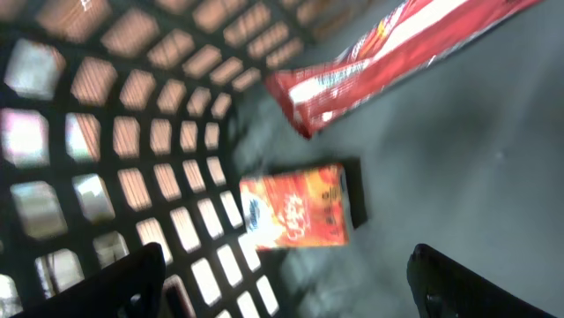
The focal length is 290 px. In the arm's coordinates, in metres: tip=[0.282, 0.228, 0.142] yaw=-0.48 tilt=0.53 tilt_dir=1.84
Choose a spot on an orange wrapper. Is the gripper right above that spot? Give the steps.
Orange wrapper: at (294, 202)
Where the gripper would land: (338, 203)
Offset right in the picture ~ -0.027 m
Offset up in the picture ~ -0.002 m
Picture right, in the arm's axes = (cos(yaw), sin(yaw)) = (cos(-0.48), sin(-0.48)) = (0.887, -0.462)
Picture up, in the arm's axes = (-sin(yaw), cos(yaw)) = (0.462, 0.887)
Move = offset right * picture right + offset up * picture up = -0.027 * (0.887, -0.462) + (-0.002) * (0.462, 0.887) = (-0.025, 0.011) m
New position = tip + move = (0.282, 0.228) + (-0.025, 0.011) = (0.257, 0.239) m
Distance to move = sqrt((-0.025)**2 + 0.011**2) = 0.027 m
Lined up (within 0.02 m)? 0.027 >= 0.02, so no
